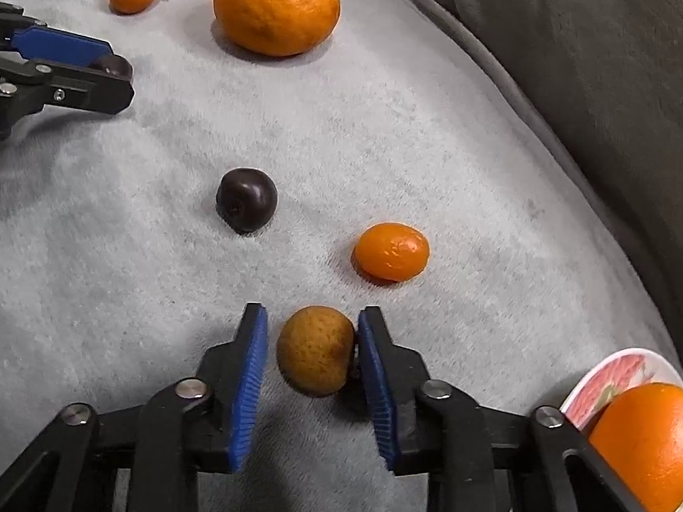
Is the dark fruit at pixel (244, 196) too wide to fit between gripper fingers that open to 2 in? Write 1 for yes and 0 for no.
0
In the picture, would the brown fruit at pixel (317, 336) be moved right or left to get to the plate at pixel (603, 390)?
right
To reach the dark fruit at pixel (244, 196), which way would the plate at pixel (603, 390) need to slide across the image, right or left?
left
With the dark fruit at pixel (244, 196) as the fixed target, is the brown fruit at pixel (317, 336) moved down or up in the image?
up
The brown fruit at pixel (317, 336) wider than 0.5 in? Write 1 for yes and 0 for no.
1
